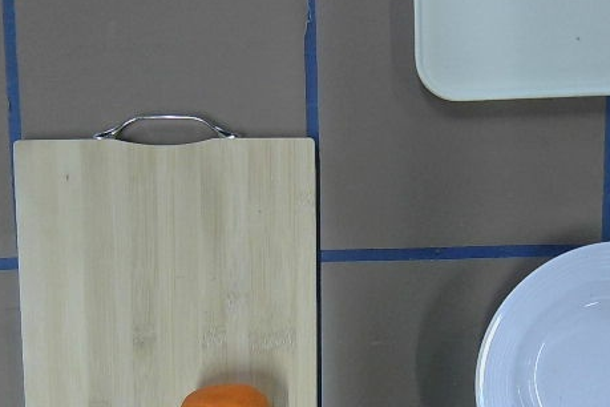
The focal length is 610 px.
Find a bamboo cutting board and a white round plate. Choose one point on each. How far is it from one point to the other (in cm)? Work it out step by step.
Bamboo cutting board: pixel (168, 256), depth ≈ 51.0 cm
White round plate: pixel (602, 362), depth ≈ 51.8 cm
Difference in the image plane ≈ 37.5 cm
Depth difference = 51.8 - 51.0 = 0.8 cm
Distance = √(difference in the image plane² + depth difference²) = √(37.5² + 0.8²) = 37.5 cm
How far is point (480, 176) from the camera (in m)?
0.507
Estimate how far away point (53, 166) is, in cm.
50.5
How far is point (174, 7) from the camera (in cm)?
49.6
